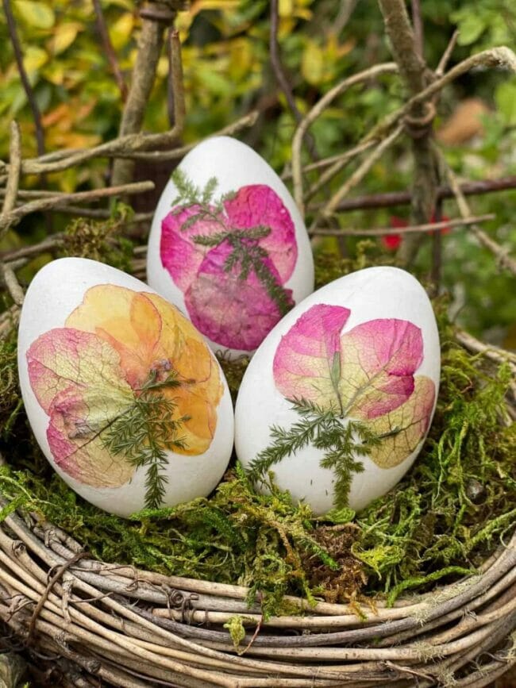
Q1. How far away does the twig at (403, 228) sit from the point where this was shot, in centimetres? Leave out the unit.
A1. 33.4

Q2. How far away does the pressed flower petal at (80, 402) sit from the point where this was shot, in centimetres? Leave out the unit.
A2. 25.9

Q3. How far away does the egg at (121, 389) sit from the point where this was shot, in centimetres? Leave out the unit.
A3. 26.0

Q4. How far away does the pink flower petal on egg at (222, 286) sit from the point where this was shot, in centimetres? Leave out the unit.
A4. 29.2

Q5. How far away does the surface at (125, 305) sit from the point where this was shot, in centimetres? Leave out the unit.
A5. 26.6

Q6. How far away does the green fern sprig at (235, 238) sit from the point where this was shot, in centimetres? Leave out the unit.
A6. 29.3

